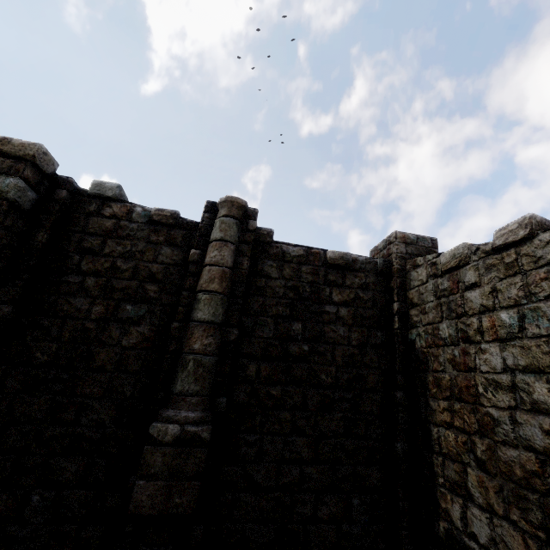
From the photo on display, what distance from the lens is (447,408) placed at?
498 centimetres

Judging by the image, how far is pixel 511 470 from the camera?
12.3 feet

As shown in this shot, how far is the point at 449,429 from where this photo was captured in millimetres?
4844

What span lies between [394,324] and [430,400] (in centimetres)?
175

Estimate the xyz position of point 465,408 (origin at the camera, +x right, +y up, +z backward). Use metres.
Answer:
(3.20, -2.24, -4.62)

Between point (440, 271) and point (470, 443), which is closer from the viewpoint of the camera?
point (470, 443)

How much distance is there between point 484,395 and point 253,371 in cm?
405

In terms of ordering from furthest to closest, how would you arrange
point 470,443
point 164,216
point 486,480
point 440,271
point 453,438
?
point 164,216 > point 440,271 > point 453,438 > point 470,443 > point 486,480

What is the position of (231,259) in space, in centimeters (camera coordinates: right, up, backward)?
(-97, 33, -612)

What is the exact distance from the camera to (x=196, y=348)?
521 cm

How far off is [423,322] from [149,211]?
6812 mm

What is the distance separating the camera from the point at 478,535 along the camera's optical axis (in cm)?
404

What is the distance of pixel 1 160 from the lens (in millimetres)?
5285

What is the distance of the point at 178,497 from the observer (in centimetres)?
430

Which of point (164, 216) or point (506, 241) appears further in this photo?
point (164, 216)

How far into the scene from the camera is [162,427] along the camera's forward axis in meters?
4.55

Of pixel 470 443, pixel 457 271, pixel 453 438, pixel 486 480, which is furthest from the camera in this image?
pixel 457 271

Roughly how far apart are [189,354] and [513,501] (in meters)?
5.27

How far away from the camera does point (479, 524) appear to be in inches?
160

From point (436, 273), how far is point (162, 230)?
6.25 metres

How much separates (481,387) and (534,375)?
86 cm

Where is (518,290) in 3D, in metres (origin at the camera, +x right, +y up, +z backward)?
(3.64, -0.24, -4.11)
